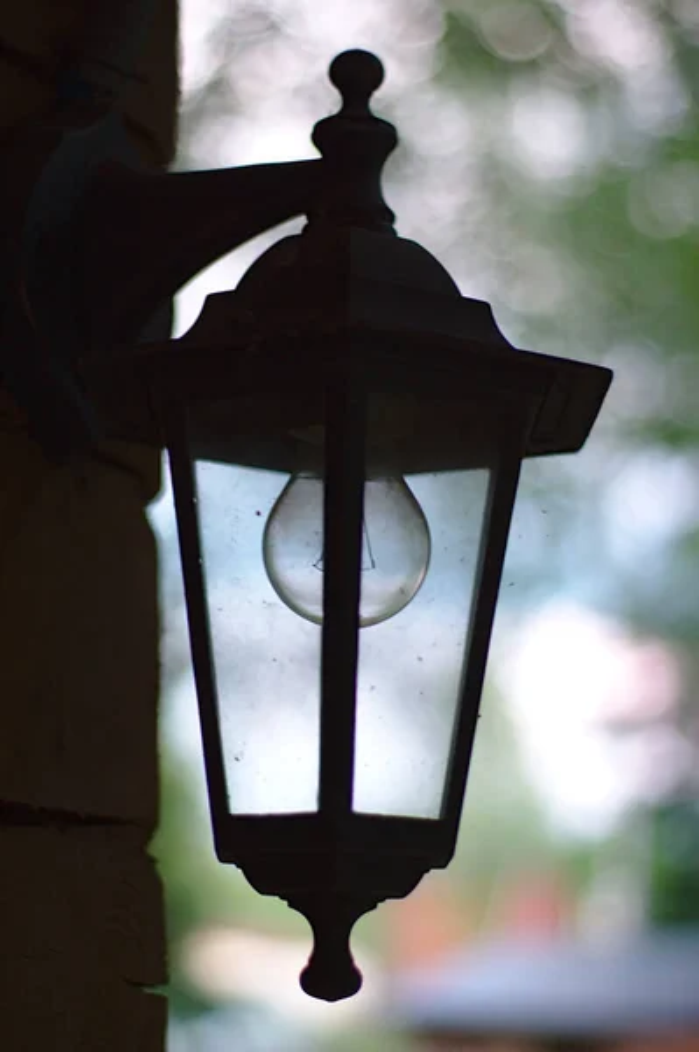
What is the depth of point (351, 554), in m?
1.59
